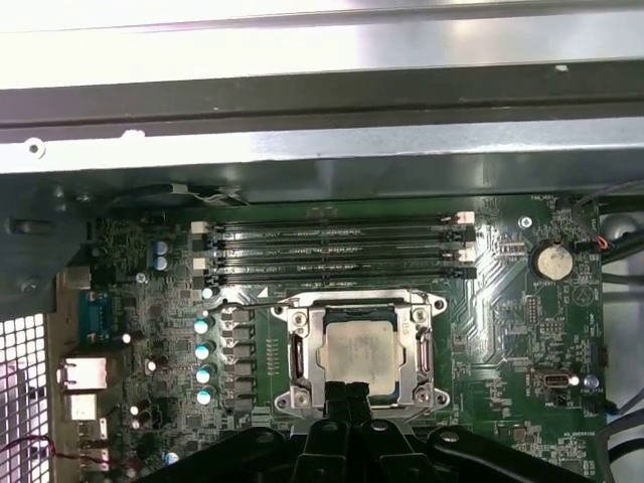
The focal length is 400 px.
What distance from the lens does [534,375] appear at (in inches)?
9.10

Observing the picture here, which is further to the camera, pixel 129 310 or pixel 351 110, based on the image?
pixel 129 310

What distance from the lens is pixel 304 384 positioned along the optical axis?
23.3 cm

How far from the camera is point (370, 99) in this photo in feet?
0.283

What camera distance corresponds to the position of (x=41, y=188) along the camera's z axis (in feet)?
0.531

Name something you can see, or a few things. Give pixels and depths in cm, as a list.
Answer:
- cpu cover (357, 310): 23.0 cm

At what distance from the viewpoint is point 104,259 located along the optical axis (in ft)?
0.777

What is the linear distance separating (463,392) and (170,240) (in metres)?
0.195

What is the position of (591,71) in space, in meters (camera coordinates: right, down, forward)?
(0.058, -0.037, 0.085)

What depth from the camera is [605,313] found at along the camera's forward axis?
244 millimetres

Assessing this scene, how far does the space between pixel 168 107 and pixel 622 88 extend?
3.87 inches

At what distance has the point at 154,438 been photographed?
0.238 m

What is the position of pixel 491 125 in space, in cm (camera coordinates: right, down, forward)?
(3.7, -2.6, 8.6)

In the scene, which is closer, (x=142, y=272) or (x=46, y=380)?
(x=46, y=380)

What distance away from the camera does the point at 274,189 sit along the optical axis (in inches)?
7.83

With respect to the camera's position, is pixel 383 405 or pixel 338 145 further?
pixel 383 405

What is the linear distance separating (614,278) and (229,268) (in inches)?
9.27
